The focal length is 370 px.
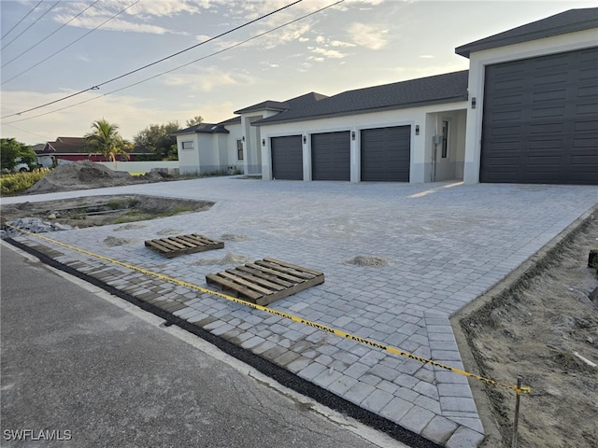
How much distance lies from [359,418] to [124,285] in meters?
4.11

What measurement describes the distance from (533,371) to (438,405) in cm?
113

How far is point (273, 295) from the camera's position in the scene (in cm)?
444

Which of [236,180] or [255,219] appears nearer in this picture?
[255,219]

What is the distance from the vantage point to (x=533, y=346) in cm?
351

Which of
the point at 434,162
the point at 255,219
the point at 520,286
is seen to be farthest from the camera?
the point at 434,162

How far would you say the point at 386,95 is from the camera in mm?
20172

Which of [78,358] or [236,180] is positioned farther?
[236,180]

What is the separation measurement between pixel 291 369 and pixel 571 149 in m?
15.0

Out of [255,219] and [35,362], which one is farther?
[255,219]

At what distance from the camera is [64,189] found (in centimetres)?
2262

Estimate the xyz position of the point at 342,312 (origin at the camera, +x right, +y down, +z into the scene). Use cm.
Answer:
(48, 97, 409)

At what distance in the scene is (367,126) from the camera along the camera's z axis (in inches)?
749

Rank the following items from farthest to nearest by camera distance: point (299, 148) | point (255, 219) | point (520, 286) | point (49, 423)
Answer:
point (299, 148)
point (255, 219)
point (520, 286)
point (49, 423)

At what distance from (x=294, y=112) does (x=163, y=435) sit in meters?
22.9

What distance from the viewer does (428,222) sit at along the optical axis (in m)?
8.65

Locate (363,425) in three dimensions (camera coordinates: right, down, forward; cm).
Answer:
(42, 131, 242)

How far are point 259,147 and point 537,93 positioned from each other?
69.6 ft

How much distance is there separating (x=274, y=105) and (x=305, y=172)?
29.2 ft

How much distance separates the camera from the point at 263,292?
447cm

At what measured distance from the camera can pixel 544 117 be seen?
45.9 feet

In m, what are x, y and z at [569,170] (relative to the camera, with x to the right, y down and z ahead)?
(9.96, -1.98, 13.73)

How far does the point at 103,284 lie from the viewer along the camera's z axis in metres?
5.48
